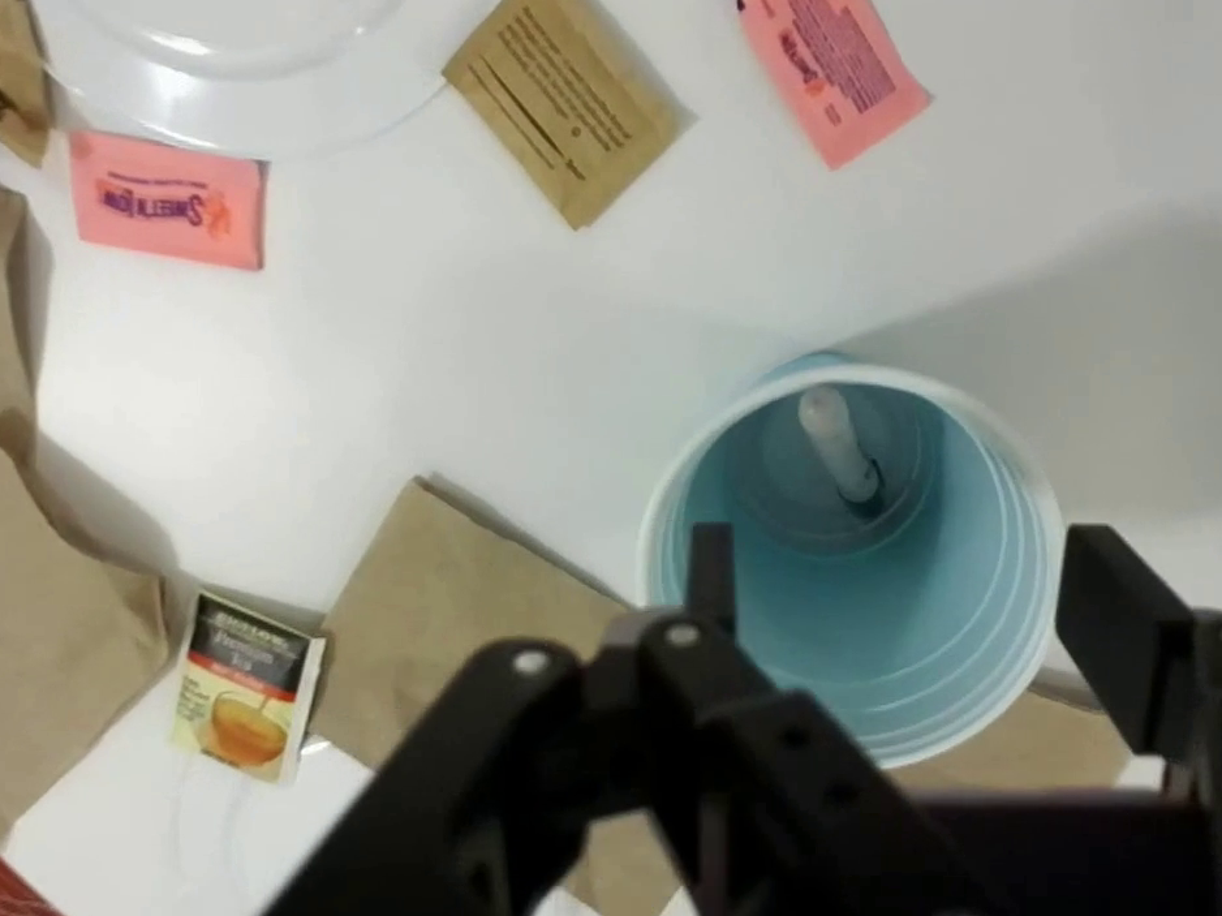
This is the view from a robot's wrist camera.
| breadth of the tea packet at pixel (253, 659) | 49 millimetres |
